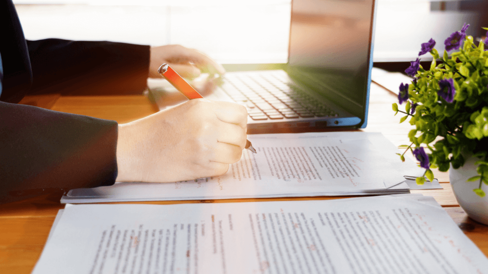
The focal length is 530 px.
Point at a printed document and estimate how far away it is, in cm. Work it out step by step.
Location: (283, 170)
Edges: (61, 199), (410, 160)
Size in pixels = sqrt((410 - 61)^2 + (199 - 160)^2) = 351 px
Actual size: about 28.5 cm
Distance from the camera = focal length * actual size / size in pixels = 530 * 28.5 / 351 = 43.0 cm
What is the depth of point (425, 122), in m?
0.368
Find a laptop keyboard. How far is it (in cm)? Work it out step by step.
Location: (273, 96)
Edges: (223, 84), (337, 115)
Size in pixels = sqrt((337 - 223)^2 + (115 - 84)^2) = 118 px
Actual size: about 13.3 cm
Distance from the camera = focal length * actual size / size in pixels = 530 * 13.3 / 118 = 59.7 cm
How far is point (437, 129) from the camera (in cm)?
36.1
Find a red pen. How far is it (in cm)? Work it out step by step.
Location: (186, 89)
Edges: (159, 66), (255, 151)
Size in pixels = sqrt((255 - 159)^2 + (151 - 66)^2) = 128 px
Actual size: about 10.7 cm
Distance from the camera = focal length * actual size / size in pixels = 530 * 10.7 / 128 = 44.3 cm
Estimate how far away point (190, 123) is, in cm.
42.0
